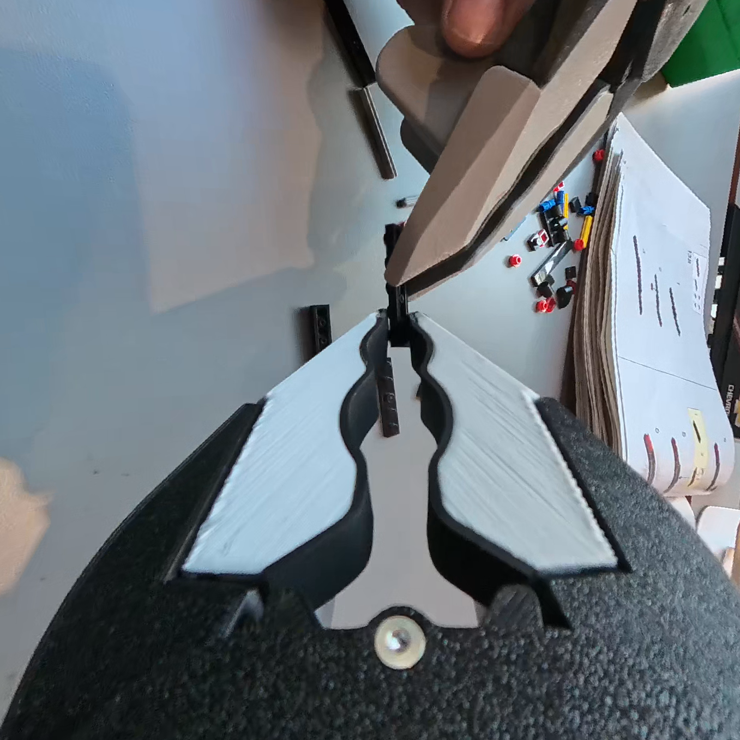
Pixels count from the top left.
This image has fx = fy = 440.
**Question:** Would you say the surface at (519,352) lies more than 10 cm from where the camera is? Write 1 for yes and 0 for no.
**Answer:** 1

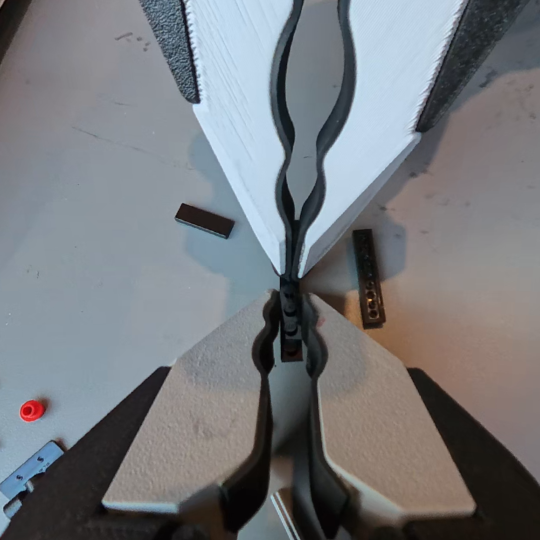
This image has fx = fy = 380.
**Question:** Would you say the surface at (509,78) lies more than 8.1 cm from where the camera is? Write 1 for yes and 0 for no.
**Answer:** 1

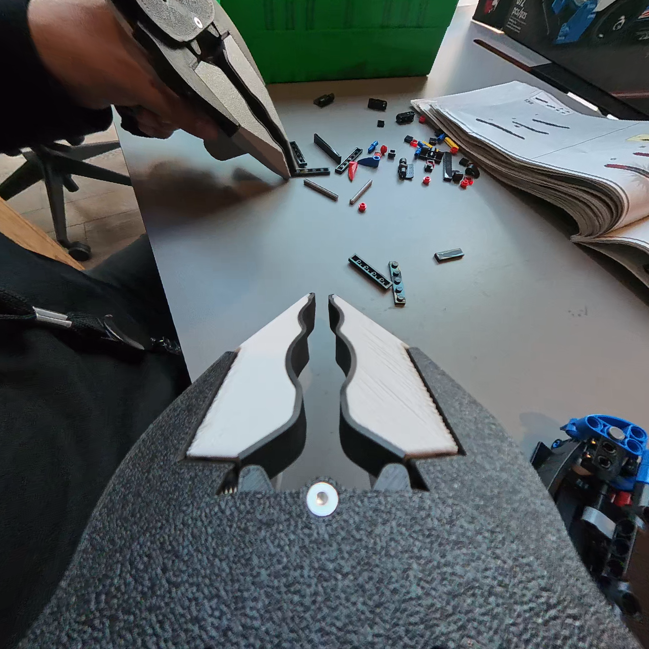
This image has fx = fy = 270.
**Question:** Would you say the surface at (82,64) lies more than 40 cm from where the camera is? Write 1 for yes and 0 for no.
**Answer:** 0

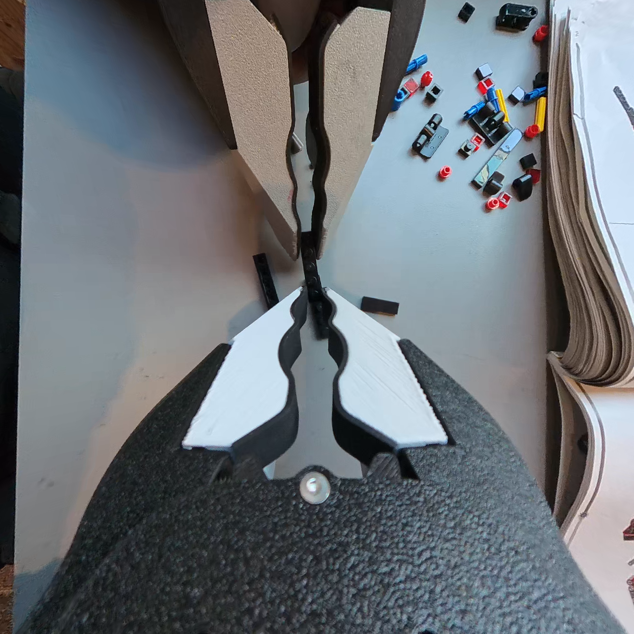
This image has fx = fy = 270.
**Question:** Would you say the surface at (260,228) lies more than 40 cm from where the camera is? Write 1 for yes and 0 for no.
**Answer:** 0

